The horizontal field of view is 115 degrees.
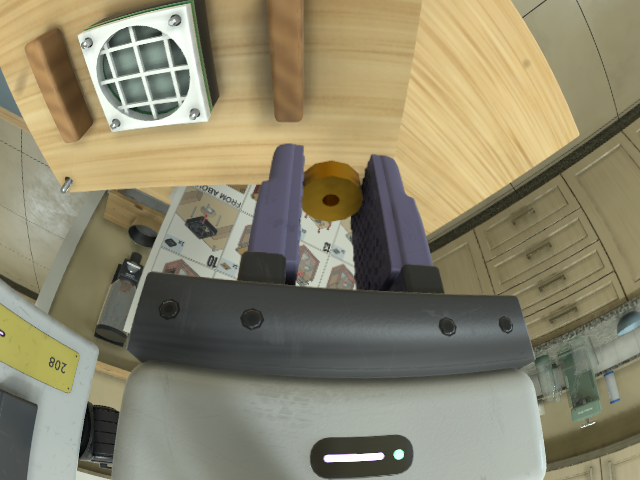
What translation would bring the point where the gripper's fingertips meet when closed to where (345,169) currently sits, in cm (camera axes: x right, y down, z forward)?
(0.5, -0.4, -1.2)

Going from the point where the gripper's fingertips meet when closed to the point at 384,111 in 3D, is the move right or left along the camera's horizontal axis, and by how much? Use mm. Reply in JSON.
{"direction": "right", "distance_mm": 32}

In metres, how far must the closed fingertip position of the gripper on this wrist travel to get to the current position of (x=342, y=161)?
0.071

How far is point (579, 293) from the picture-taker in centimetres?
106.1

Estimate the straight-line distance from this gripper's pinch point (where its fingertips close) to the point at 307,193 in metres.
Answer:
0.014

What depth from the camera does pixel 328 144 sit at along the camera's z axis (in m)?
0.184

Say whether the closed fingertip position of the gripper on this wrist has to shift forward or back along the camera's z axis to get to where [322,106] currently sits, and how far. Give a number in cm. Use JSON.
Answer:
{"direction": "forward", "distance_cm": 3.4}

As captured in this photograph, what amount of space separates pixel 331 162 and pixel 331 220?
0.083ft

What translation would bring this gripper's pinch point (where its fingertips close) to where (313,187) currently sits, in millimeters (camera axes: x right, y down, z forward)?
(-6, 3, -12)

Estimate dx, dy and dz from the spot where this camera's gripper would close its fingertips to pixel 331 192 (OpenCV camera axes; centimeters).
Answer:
(0.0, 0.4, -1.0)

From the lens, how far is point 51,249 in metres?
2.067

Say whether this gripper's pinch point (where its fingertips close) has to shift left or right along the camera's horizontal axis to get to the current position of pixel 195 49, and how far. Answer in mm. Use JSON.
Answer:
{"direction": "left", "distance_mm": 58}

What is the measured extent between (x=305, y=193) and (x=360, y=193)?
0.068 ft

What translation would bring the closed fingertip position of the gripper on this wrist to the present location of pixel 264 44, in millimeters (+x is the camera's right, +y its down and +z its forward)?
(-31, -73, 5)

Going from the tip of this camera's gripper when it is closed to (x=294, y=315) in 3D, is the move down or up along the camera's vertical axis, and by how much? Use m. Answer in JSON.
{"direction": "down", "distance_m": 0.038}

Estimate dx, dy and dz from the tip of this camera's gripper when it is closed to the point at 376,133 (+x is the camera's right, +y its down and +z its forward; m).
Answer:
(0.029, -0.040, 0.048)

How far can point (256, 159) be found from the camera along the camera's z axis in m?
0.193

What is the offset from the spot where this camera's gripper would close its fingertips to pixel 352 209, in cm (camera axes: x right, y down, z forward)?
(0.9, 1.0, -0.3)

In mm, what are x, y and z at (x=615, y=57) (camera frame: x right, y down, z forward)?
(1375, -849, 853)
